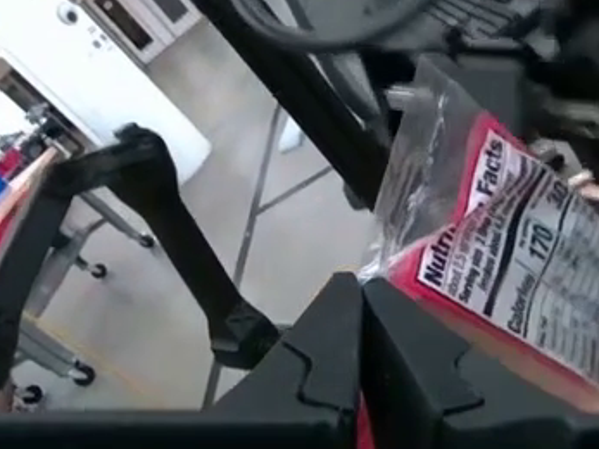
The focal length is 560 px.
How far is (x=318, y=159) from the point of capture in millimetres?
3438

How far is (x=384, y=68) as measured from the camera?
0.214 m

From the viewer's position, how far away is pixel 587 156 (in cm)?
19.2

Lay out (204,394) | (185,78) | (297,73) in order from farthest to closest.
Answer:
1. (185,78)
2. (204,394)
3. (297,73)

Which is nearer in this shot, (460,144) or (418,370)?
(418,370)

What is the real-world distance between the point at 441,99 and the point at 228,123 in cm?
508.6

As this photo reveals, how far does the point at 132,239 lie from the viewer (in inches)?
181.25

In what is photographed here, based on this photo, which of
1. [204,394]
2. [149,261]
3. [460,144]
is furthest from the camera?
[149,261]

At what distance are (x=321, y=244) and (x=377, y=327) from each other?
8.792 feet

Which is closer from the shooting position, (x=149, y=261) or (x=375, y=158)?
(x=375, y=158)

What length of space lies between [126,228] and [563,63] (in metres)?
4.436

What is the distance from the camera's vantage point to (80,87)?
14.463ft

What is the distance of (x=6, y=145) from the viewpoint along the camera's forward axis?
4.350m

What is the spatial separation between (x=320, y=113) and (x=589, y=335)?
0.366 meters

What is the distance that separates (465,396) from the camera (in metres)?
0.062

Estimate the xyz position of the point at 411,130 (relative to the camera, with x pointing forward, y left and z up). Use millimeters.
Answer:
(127, -26, 22)

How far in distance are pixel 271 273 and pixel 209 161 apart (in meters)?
2.180

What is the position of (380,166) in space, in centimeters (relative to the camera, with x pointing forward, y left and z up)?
(50.8, -7.4, 5.3)

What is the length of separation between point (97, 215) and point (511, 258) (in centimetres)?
453.5

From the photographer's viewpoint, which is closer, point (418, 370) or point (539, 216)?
point (418, 370)

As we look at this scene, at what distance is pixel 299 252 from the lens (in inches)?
112.06

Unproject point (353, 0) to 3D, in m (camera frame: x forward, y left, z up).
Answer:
(1.695, -0.165, 0.688)

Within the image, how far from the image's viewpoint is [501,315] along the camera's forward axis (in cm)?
12.3
